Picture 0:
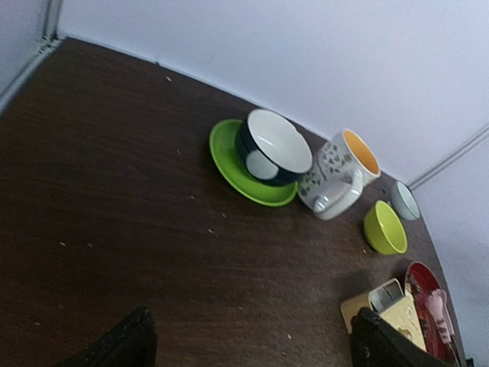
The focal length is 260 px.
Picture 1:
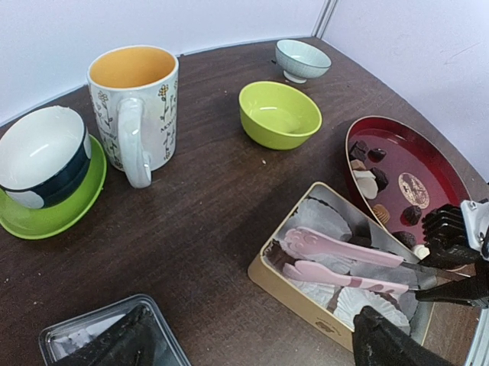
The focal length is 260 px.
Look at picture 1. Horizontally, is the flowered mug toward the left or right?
Left.
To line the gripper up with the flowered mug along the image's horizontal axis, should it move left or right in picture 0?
Right.
